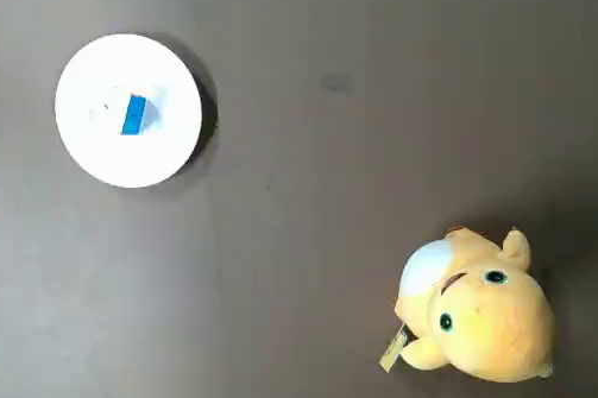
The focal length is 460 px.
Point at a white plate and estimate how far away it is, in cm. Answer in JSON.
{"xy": [115, 65], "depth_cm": 56.7}
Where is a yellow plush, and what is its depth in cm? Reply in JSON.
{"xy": [472, 311], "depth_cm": 39.9}
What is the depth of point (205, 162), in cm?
59.5
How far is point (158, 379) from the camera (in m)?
0.648
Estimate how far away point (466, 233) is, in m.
0.581
